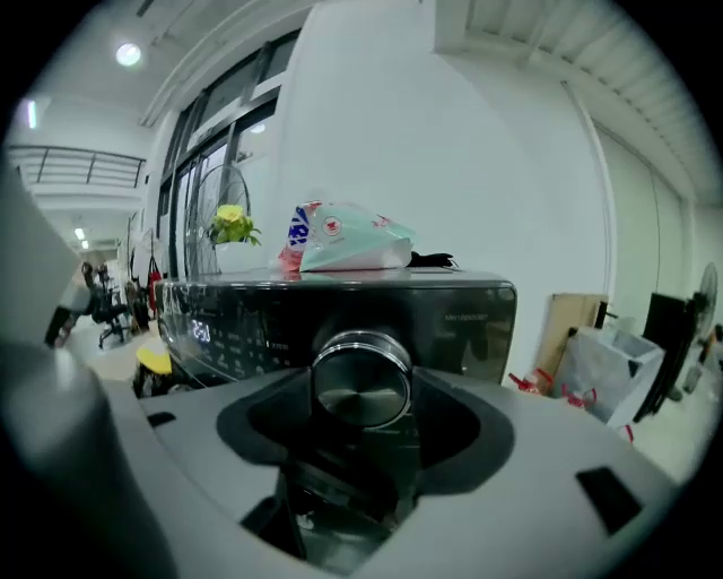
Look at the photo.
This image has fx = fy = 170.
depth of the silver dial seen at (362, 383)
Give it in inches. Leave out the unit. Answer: 3.6
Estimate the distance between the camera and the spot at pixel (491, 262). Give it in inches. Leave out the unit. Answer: 28.4
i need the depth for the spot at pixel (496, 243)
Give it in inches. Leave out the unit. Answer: 27.6
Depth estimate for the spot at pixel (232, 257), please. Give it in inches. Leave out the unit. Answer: 12.8
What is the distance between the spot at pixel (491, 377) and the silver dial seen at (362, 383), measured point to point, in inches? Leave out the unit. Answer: 3.7
